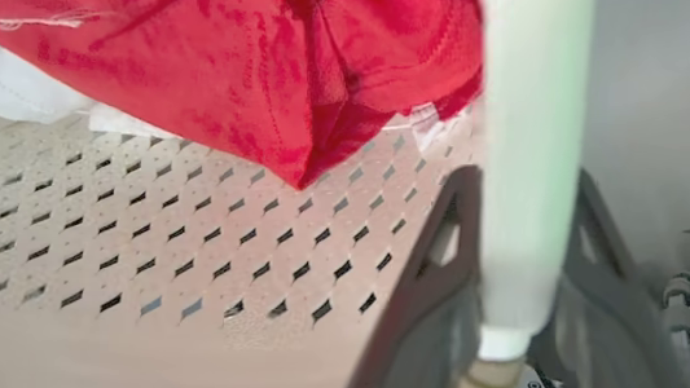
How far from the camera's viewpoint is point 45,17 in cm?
21.8

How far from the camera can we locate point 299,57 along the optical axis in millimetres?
208

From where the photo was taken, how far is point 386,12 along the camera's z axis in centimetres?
20.2

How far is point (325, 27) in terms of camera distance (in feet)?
0.69

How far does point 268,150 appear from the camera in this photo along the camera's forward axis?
0.23m

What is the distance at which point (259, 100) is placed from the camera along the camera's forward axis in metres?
0.22

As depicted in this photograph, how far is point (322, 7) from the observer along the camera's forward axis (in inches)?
8.25

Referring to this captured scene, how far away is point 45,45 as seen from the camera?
0.22 meters
